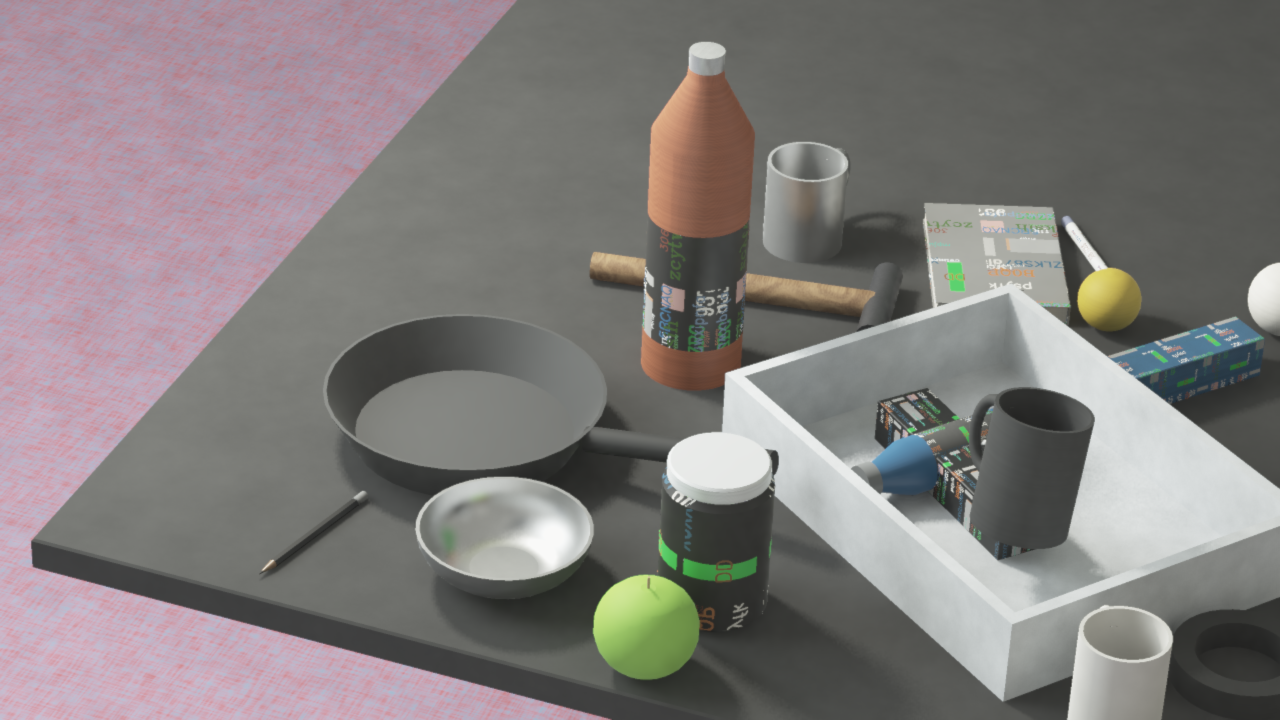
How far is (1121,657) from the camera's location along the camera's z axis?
9.145 feet

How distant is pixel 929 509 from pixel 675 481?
0.298 m

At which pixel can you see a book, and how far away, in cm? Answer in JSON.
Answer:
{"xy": [995, 253], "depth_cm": 336.0}

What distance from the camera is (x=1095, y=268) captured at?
3.371 m

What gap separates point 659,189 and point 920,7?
800 mm

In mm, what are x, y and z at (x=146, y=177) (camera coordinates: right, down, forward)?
(-680, -251, 5038)

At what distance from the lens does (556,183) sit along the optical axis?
136.84 inches

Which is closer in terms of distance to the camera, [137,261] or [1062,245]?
[1062,245]

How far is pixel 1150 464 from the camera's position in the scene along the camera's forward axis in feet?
10.110

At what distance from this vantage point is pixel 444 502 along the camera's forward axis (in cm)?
296.6

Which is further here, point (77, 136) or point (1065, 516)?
point (77, 136)

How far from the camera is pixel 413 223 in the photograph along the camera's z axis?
3403 millimetres

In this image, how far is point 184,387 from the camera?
3.157m

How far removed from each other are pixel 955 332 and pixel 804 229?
229mm

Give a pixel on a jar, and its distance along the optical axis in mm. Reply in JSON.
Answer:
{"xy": [718, 527], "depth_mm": 2829}

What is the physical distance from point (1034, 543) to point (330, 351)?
2.228 ft

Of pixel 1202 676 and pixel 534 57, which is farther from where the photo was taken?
pixel 534 57

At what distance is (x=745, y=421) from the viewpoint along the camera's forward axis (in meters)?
3.063

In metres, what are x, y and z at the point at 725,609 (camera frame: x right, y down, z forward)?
(0.067, 0.196, 2.873)
